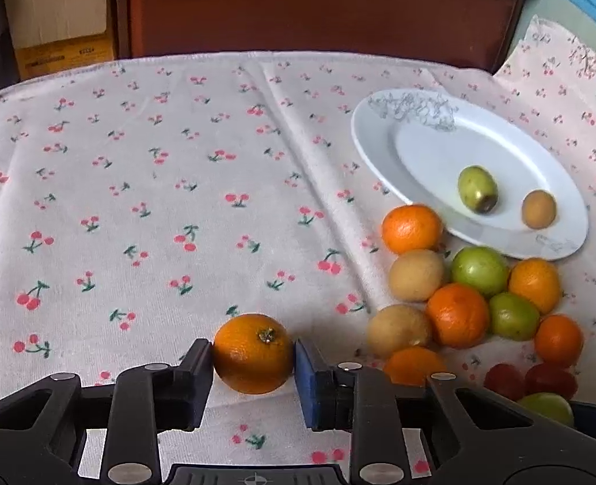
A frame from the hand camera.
the point at (487, 110) depth value	41.1cm
the point at (179, 284)–the point at (446, 209) distance	16.8cm
depth difference (the point at (446, 209) farther than the point at (179, 284))	6.0cm
greater camera distance (the point at (170, 440), the point at (522, 320))	the point at (522, 320)
measured distance the point at (18, 319) to the point at (394, 104)	31.5cm
distant one of the point at (394, 104), the point at (18, 319)	the point at (394, 104)
point-to-point distance the point at (170, 440)–the point at (522, 320)	17.6cm
